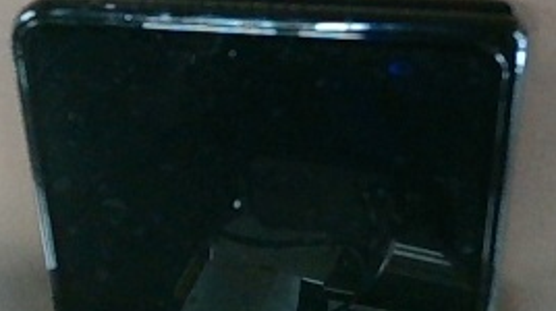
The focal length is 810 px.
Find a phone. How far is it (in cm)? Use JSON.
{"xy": [266, 166], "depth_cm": 11.8}
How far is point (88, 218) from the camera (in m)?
0.125
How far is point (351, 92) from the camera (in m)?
0.111
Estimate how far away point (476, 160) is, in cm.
11.3
